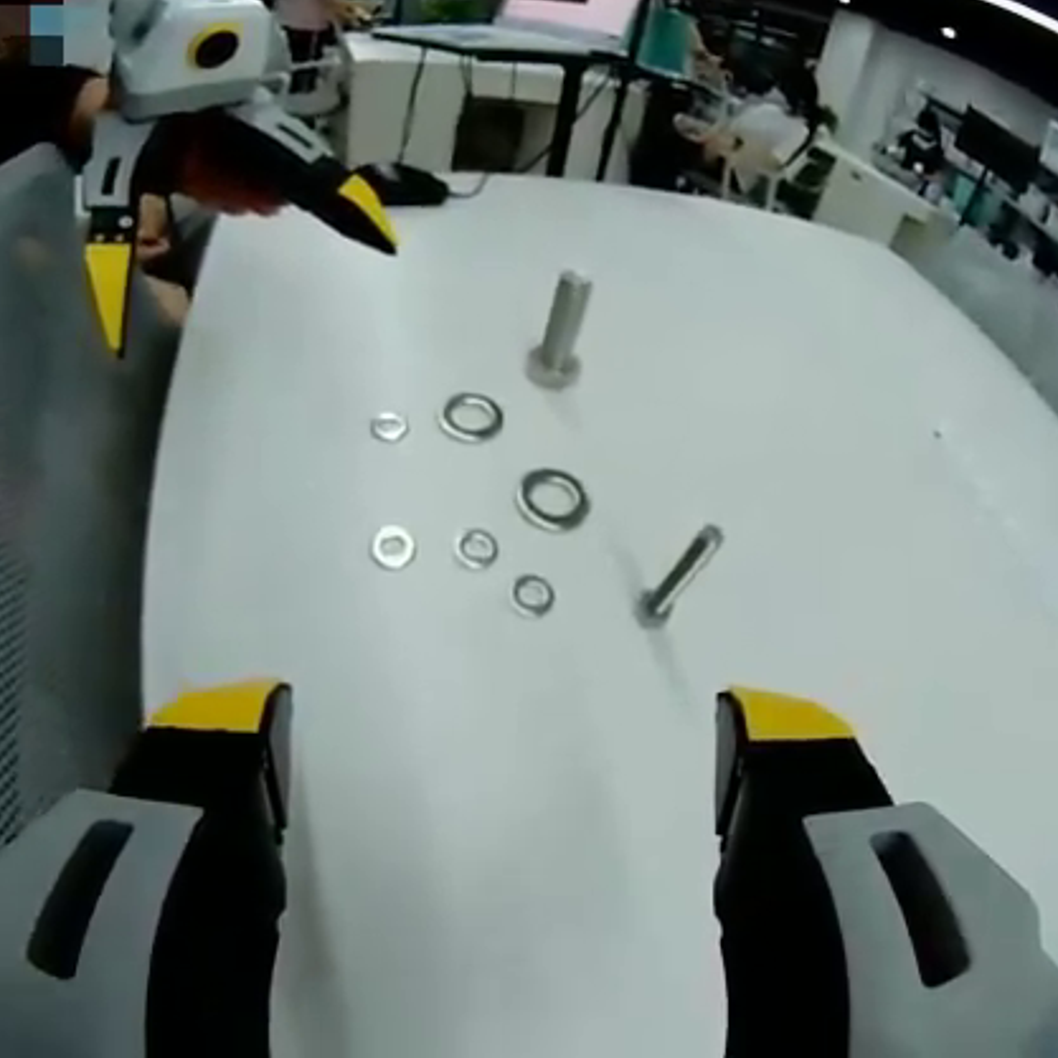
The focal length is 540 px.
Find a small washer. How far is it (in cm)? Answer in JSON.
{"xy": [470, 417], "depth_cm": 28.7}
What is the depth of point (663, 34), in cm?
135.5
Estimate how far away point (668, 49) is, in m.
1.378
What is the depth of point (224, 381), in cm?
28.4
